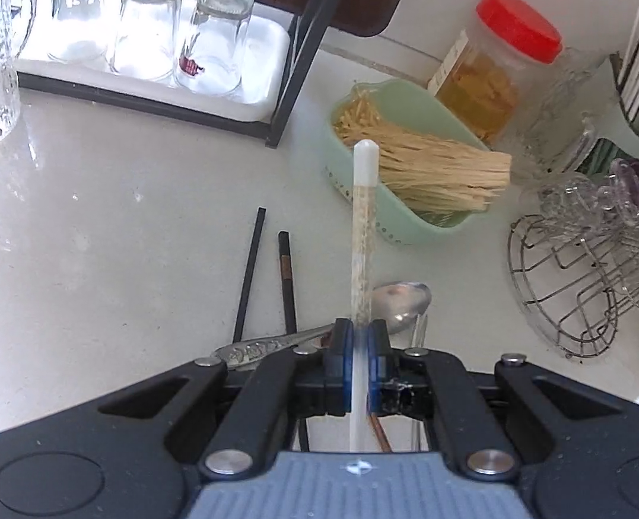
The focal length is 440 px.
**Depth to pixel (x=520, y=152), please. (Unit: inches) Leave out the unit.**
17.6

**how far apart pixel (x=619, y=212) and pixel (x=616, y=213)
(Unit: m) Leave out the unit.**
0.013

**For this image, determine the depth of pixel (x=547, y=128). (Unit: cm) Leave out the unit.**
41.0

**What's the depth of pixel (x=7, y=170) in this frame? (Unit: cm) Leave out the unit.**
27.1

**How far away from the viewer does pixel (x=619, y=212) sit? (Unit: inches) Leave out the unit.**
12.7

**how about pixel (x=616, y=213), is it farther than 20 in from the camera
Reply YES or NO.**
NO

